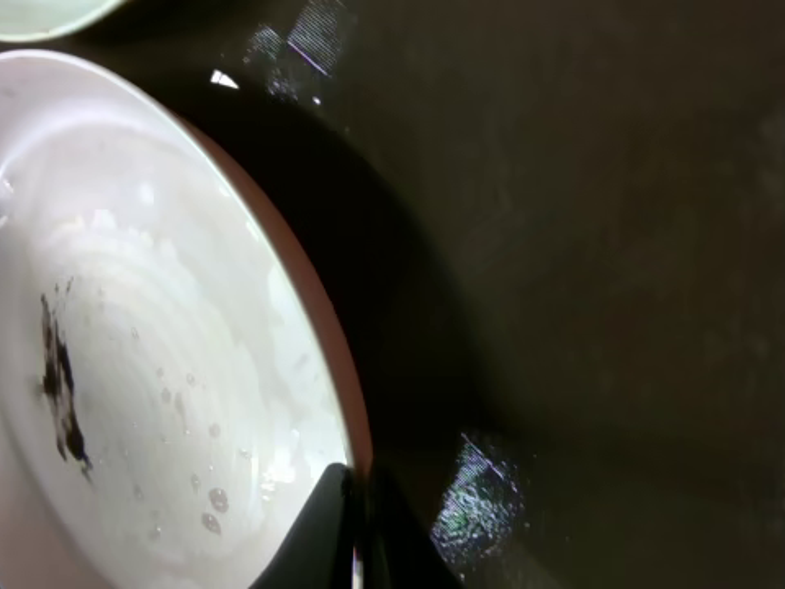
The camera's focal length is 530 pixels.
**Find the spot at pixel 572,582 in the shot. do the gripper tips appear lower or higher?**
higher

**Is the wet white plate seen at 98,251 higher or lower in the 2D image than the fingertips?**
higher

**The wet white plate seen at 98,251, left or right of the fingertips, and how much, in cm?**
7 cm to the left

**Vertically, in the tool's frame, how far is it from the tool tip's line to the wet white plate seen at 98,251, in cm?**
2 cm up

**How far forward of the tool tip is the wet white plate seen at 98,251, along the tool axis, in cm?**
6 cm

